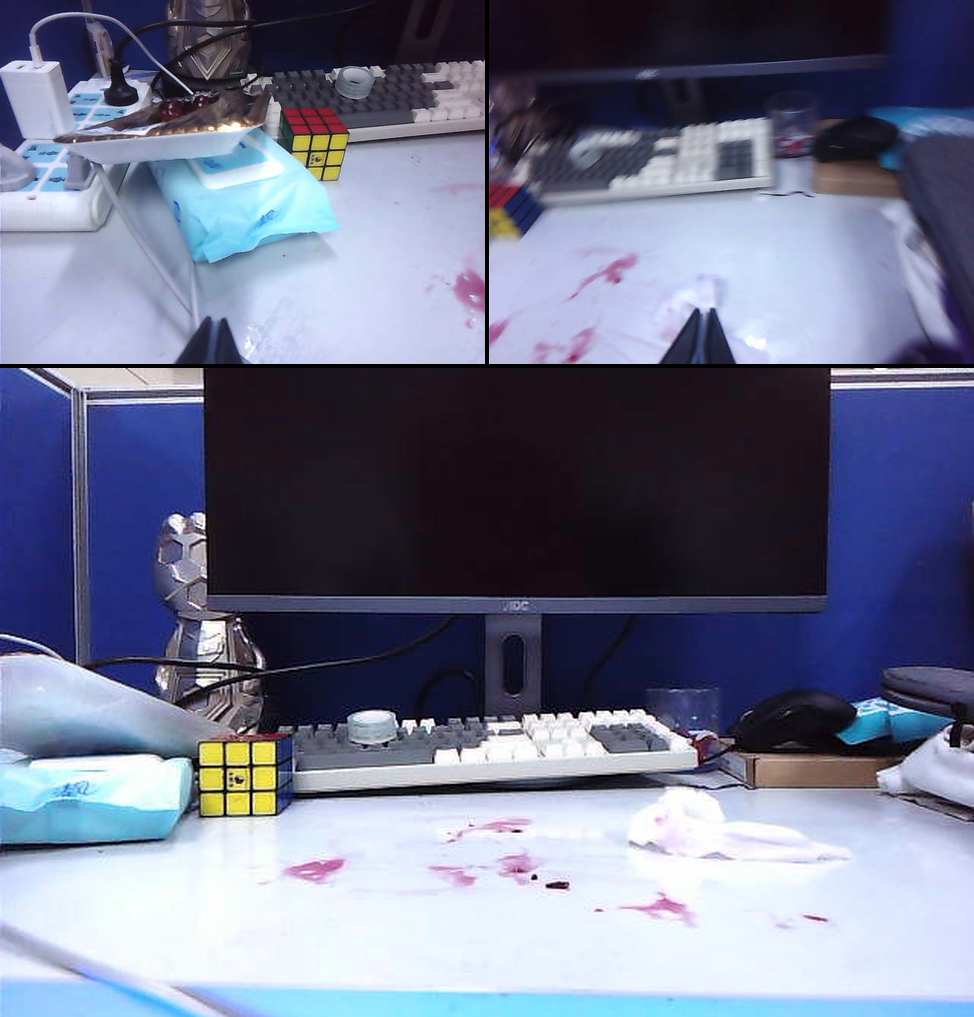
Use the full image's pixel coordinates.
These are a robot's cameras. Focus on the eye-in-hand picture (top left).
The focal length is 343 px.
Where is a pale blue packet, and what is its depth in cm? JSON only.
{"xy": [243, 201], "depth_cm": 25.0}
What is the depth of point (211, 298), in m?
0.240
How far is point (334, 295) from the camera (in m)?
0.245
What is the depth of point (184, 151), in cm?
22.1
